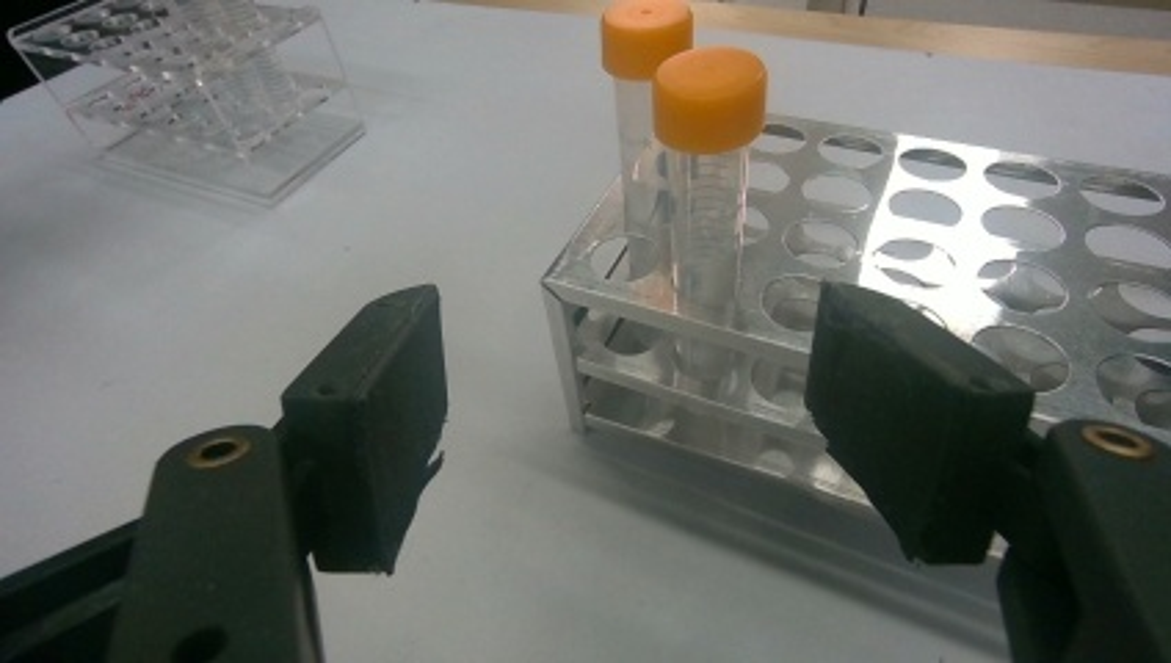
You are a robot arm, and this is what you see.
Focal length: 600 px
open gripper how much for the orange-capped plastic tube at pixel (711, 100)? About 19mm
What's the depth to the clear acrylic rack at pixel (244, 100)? About 327mm
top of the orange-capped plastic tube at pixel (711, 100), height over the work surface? About 130mm
